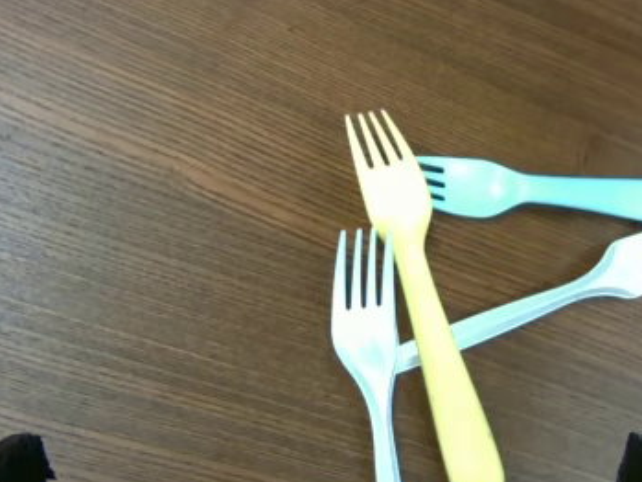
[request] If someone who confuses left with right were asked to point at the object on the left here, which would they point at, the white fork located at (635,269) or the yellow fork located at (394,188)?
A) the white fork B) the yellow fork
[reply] A) the white fork
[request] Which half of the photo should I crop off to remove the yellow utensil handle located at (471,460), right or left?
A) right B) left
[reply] A) right
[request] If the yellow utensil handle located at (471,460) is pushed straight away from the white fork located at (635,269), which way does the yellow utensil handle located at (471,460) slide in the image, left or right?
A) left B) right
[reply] A) left
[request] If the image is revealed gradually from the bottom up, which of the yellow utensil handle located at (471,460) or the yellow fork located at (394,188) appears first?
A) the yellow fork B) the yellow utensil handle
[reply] B) the yellow utensil handle
